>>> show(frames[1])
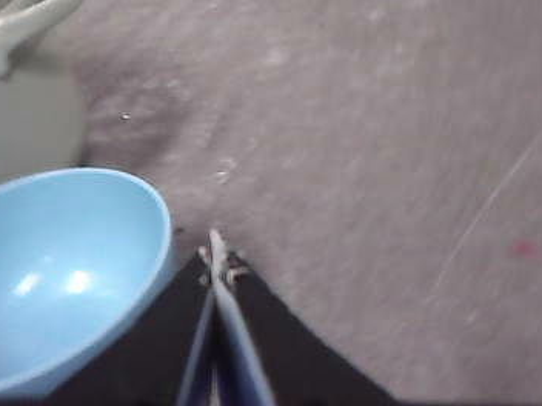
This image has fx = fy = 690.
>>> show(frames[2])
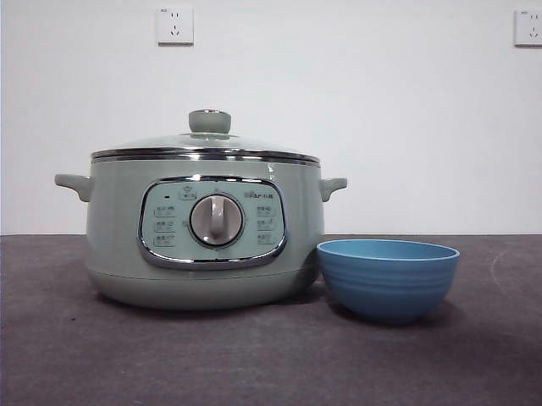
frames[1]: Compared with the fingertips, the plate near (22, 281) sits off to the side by 8.8 centimetres left.
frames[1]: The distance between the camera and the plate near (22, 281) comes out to 31.5 centimetres.
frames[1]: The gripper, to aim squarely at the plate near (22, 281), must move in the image down.
